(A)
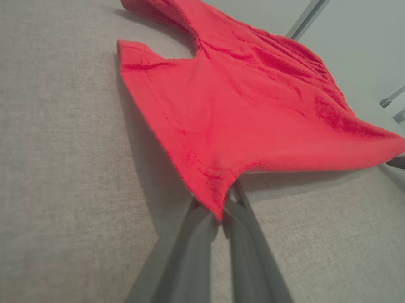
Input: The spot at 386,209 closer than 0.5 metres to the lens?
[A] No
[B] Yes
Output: [B] Yes
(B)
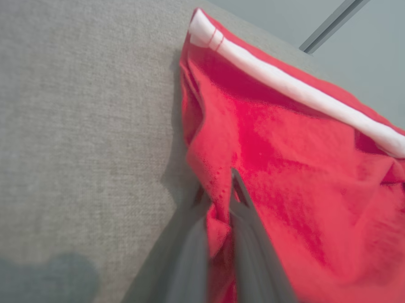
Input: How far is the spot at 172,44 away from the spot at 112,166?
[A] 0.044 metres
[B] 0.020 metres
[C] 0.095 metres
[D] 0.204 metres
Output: [C] 0.095 metres
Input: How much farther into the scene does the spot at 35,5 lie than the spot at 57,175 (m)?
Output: 0.027 metres
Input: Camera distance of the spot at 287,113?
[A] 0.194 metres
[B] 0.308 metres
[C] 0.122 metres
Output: [C] 0.122 metres
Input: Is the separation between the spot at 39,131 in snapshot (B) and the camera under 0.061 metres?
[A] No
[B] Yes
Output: [A] No
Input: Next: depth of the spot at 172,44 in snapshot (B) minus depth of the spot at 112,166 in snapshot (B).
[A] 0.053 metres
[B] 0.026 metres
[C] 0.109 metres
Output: [A] 0.053 metres
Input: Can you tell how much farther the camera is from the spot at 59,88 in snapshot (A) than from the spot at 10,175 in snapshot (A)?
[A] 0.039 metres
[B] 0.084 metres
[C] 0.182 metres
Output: [A] 0.039 metres
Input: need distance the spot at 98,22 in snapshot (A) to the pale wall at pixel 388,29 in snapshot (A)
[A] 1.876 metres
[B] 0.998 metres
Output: [B] 0.998 metres
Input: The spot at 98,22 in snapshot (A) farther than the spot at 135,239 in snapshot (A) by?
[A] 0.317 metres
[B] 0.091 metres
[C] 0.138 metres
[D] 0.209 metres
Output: [B] 0.091 metres
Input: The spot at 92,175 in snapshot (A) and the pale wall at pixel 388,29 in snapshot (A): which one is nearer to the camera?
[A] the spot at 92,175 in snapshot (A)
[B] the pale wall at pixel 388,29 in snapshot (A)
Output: [A] the spot at 92,175 in snapshot (A)
